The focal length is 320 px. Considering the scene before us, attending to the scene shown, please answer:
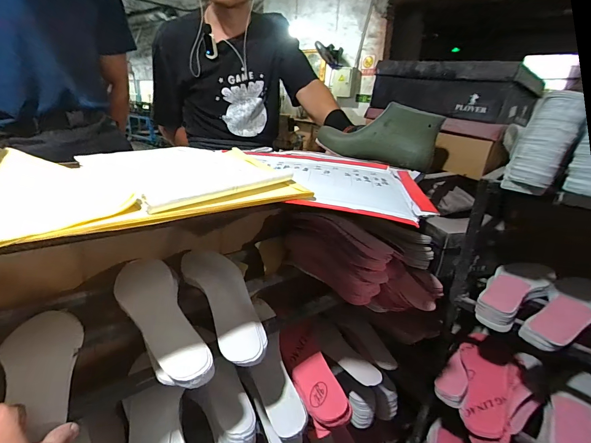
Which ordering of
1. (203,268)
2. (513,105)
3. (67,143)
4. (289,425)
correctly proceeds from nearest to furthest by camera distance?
(289,425) → (203,268) → (513,105) → (67,143)

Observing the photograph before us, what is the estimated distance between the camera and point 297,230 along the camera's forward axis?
0.702m

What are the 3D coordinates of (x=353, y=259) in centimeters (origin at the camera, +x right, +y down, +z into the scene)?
(9.6, 6.3, 52.9)

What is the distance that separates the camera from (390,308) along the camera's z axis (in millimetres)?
542

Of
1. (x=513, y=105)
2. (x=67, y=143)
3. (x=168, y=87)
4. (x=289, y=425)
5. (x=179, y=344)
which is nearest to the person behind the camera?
(x=179, y=344)

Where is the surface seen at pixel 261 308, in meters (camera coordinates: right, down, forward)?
(-0.066, 0.169, 0.622)

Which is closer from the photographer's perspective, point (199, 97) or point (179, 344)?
point (179, 344)

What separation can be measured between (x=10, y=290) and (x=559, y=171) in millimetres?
825

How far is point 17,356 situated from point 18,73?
58.1 cm

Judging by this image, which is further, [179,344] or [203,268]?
[203,268]

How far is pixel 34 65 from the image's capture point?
657 millimetres

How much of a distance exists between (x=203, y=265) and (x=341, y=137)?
1.352ft

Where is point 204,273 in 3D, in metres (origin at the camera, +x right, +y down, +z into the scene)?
(-0.155, 0.088, 0.540)

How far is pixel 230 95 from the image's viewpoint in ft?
3.138

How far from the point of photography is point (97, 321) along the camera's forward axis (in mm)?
551

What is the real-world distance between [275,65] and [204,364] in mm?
931

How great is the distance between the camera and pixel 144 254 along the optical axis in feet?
1.908

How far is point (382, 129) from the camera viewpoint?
670 mm

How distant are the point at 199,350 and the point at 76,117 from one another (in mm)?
666

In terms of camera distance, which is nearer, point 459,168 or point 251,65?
point 459,168

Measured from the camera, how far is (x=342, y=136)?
0.720 m

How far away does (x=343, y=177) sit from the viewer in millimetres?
503

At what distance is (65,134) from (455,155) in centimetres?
88.5
